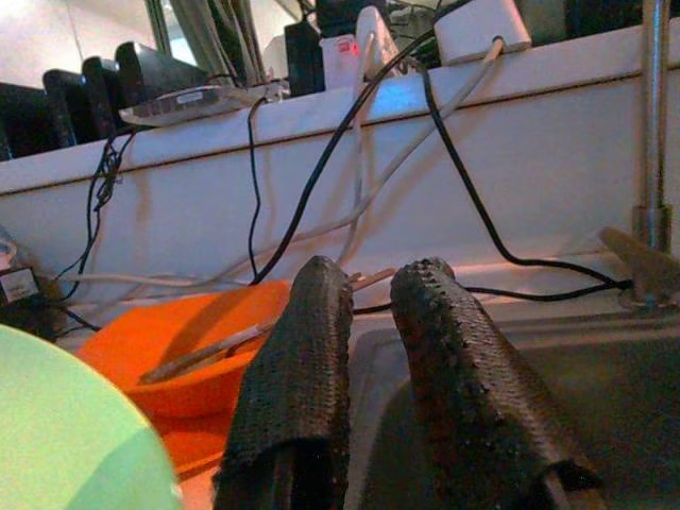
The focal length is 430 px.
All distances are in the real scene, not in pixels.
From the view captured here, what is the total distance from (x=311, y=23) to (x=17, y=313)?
0.471 metres

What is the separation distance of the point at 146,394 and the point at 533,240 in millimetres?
356

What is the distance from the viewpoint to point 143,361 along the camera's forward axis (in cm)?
36.7

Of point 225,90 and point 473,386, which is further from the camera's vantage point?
point 225,90

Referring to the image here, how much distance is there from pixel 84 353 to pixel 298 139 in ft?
0.882

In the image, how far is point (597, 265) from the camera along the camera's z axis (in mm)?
402

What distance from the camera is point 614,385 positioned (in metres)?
0.314

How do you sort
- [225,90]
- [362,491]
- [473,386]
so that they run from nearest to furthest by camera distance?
[473,386] < [362,491] < [225,90]

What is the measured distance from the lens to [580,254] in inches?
16.10

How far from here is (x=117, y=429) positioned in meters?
0.158

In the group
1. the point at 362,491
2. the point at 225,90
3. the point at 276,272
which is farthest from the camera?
the point at 276,272

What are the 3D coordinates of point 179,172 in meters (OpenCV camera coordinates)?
(-0.177, -0.082, 0.473)

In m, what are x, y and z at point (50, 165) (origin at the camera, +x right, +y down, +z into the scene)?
(-0.335, -0.095, 0.494)

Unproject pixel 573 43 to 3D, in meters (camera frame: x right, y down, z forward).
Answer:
(0.194, -0.168, 0.351)

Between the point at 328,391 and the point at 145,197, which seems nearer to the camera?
the point at 328,391

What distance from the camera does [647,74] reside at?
0.324 meters

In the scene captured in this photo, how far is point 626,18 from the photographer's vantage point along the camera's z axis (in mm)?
375

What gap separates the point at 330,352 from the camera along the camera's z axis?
0.225ft

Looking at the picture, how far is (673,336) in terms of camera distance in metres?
0.327

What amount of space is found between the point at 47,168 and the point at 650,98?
605 millimetres

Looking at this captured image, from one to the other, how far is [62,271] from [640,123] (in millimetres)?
656

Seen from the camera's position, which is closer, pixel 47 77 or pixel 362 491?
pixel 362 491

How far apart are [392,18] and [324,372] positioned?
0.447m
